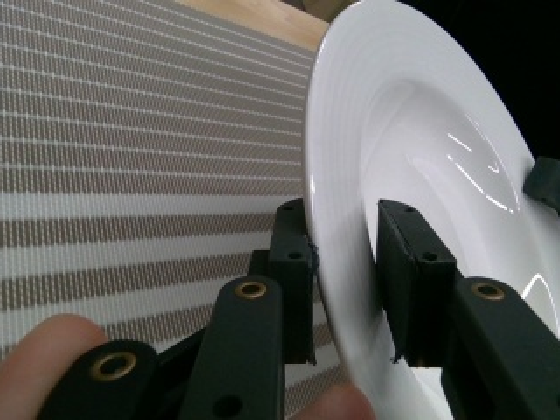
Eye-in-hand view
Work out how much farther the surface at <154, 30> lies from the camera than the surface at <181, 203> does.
0.047 meters
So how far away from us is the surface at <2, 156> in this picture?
0.157 meters
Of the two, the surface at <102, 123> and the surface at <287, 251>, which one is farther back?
the surface at <102, 123>
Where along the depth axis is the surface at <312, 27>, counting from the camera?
0.372 meters
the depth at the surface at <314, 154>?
0.088 meters
